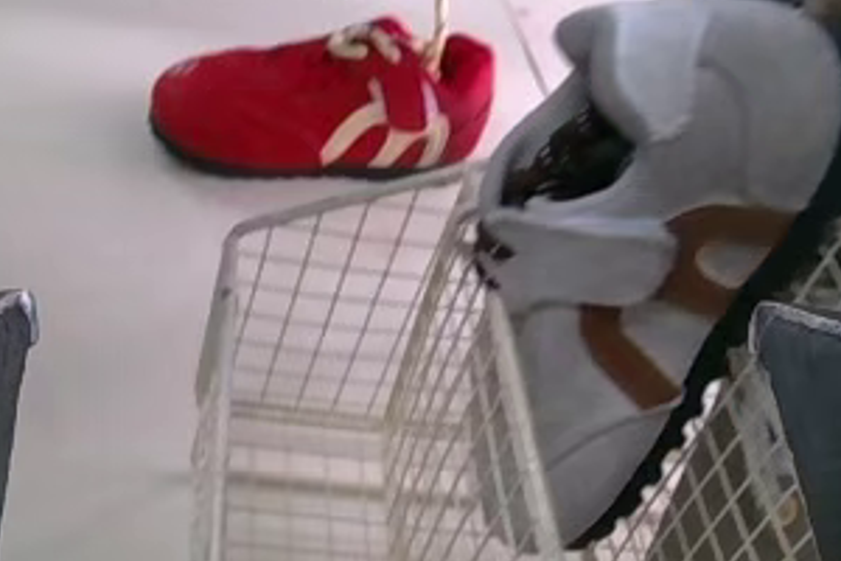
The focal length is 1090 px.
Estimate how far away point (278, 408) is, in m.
0.430
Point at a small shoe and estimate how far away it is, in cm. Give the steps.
Pixel: (351, 102)
Opposite edges: (152, 96), (491, 96)
Apparent span = 491 - 152 = 339 px
True span: about 16.6 cm
Depth = focal length * true span / apparent span = 1090 * 16.6 / 339 = 53.4 cm
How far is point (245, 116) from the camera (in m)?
0.511
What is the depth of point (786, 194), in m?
0.245
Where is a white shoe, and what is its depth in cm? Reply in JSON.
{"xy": [679, 178], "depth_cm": 24.2}
